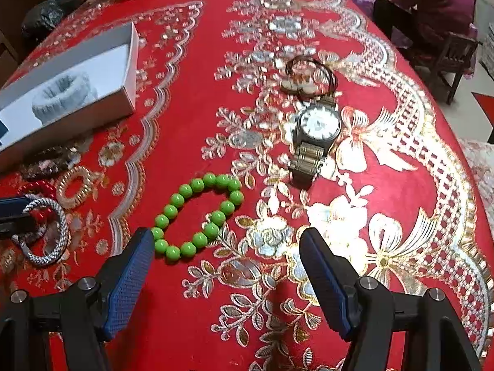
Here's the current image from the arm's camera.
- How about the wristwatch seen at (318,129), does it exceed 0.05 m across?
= no
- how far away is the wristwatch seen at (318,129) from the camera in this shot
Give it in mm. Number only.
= 182
